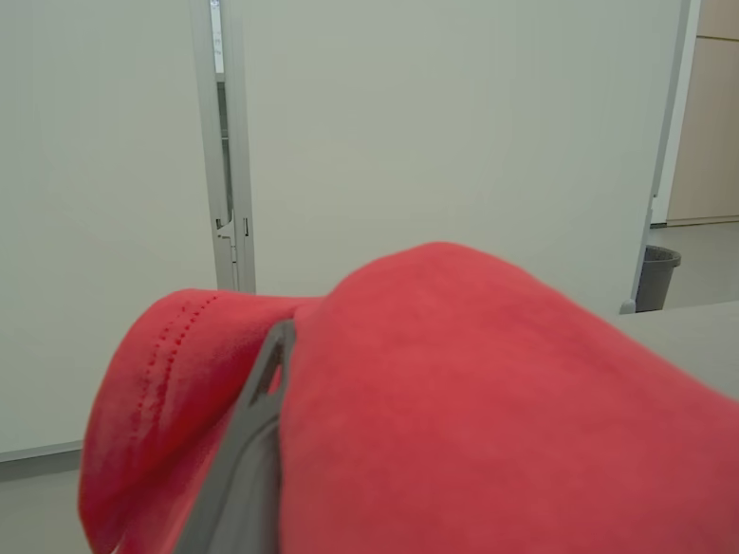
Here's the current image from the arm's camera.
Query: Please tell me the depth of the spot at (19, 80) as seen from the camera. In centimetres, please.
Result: ~67.3 centimeters
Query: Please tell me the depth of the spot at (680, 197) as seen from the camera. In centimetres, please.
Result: ~330.9 centimeters
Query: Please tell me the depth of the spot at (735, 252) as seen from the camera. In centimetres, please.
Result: ~282.0 centimeters
